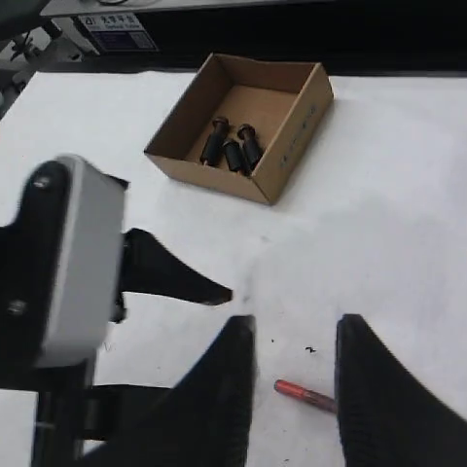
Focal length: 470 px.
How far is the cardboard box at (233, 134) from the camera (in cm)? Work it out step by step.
Actual span ≈ 15.9 cm
Endpoints: (204, 187), (275, 62)
Span in the image = √((275 − 204)² + (187 − 62)²) = 144 px
Distance = focal length × actual span ÷ span in the image = 470 × 15.9 ÷ 144 = 51.9 cm
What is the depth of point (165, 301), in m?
0.47
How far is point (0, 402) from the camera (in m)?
0.47
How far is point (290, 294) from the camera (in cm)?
42.3
